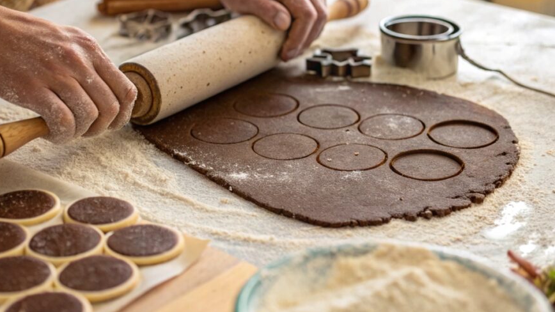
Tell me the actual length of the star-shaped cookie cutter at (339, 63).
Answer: 0.064 m.
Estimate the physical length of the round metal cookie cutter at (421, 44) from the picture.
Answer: 0.081 m.
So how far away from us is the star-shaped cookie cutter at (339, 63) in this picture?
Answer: 1.156 m.
